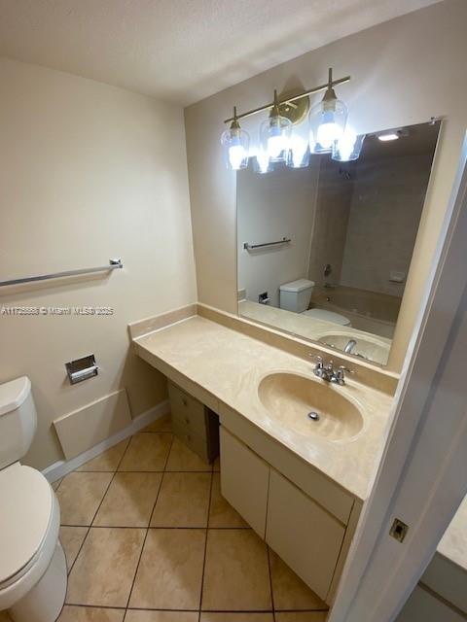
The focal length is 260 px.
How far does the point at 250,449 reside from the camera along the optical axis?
110cm

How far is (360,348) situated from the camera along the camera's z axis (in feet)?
4.05

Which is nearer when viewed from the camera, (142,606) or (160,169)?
(142,606)

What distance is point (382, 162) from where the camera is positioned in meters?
1.02

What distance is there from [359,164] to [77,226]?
1347 mm

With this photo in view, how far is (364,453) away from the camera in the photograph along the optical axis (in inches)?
34.3

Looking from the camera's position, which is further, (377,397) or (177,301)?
(177,301)

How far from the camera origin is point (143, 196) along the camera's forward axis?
59.9 inches

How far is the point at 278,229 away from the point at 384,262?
59 centimetres

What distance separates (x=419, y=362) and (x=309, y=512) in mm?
858

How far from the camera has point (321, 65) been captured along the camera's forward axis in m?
1.01

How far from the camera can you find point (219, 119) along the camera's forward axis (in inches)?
54.8

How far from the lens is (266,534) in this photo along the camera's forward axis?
1.17 metres

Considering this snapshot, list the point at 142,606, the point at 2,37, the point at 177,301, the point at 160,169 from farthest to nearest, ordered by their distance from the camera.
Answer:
1. the point at 177,301
2. the point at 160,169
3. the point at 142,606
4. the point at 2,37

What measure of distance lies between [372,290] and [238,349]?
2.48 feet

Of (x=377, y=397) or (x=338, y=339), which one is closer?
(x=377, y=397)

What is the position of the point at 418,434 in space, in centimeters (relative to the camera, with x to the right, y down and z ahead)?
(28, 19, 39)

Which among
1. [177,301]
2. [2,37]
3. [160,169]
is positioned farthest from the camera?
[177,301]

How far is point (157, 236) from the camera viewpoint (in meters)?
1.64

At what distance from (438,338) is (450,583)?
2.15ft

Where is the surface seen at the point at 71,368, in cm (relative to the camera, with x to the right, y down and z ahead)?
(-93, 33, 150)

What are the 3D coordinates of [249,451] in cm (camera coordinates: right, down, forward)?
(7, 59, 110)

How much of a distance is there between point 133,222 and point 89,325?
65cm
